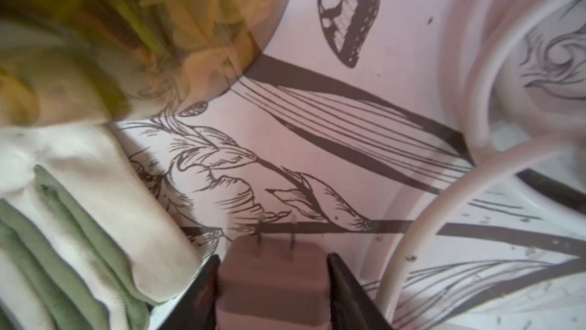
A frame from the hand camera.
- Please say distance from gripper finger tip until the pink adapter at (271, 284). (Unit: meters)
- 0.019 meters
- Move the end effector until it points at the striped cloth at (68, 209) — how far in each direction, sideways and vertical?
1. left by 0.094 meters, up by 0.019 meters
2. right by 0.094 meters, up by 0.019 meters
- 1.
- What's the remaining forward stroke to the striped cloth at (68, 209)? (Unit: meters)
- 0.013 meters
